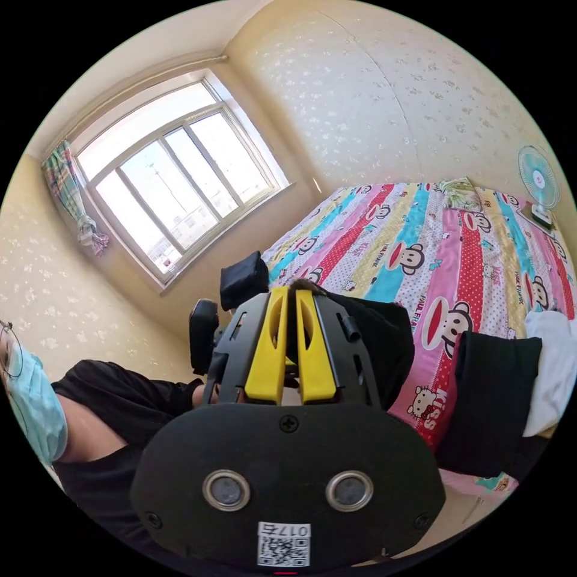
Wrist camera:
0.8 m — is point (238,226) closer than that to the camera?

No.

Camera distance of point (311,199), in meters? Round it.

I'd say 1.7 m.

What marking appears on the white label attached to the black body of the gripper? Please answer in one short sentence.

The label bears a QR code with a short printed identifier.

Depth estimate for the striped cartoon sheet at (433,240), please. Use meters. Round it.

Estimated at 0.5 m.

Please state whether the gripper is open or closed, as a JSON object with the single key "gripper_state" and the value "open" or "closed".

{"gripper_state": "closed"}

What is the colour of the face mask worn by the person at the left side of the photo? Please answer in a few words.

Light blue

